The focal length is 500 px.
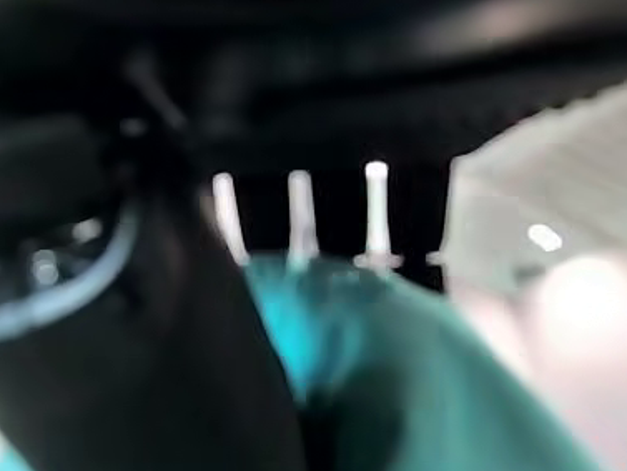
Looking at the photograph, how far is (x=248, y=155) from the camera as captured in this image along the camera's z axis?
70 mm

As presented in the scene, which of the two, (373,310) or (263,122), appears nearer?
(263,122)

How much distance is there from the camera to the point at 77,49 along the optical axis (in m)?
0.054

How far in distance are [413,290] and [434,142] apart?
3.8 cm

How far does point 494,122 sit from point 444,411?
0.045 metres

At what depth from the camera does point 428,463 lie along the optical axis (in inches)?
2.91

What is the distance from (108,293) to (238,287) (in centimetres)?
1.8

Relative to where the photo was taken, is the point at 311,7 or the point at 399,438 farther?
the point at 399,438

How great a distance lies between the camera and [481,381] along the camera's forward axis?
3.38 inches

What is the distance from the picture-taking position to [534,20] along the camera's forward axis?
54 mm

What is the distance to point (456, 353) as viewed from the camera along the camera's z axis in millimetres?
89

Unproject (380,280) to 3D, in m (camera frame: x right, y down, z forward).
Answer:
(0.014, 0.009, 0.103)

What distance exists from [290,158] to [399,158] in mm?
17

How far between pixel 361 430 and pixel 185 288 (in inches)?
1.61

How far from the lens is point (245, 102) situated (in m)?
0.060

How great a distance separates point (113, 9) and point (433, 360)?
0.070 m

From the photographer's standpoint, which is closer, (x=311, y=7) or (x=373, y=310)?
(x=311, y=7)

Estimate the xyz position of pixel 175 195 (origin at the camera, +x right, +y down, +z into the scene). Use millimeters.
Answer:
(-16, -5, 60)

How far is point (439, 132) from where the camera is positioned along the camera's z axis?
68 mm

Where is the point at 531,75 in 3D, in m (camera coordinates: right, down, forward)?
(0.026, -0.019, 0.060)

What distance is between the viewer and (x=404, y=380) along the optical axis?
0.083m
